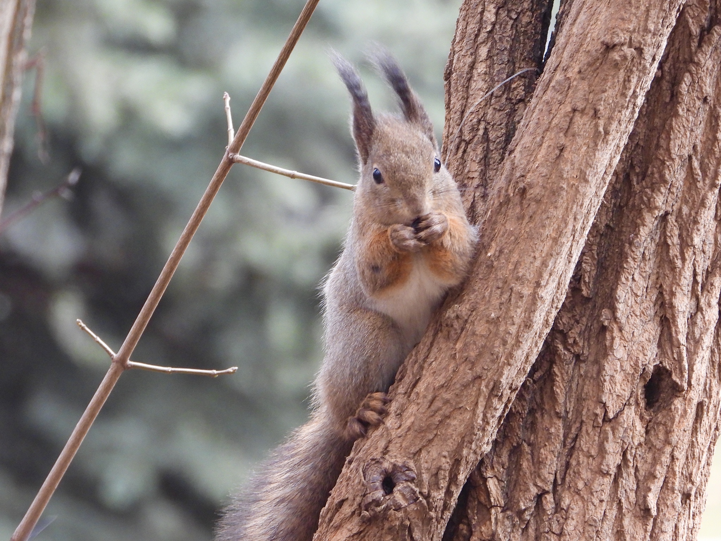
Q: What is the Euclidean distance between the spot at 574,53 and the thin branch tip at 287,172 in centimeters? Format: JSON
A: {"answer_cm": 17.2}
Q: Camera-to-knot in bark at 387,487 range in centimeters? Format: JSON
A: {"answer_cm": 59.1}
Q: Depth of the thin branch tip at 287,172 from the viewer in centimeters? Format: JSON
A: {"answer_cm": 59.2}
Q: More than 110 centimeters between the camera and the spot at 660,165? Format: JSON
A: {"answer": false}
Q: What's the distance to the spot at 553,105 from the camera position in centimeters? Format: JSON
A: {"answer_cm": 60.6}
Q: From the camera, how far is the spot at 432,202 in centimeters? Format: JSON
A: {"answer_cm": 66.0}
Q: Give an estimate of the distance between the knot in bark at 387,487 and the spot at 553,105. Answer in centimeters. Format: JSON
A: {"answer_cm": 22.9}
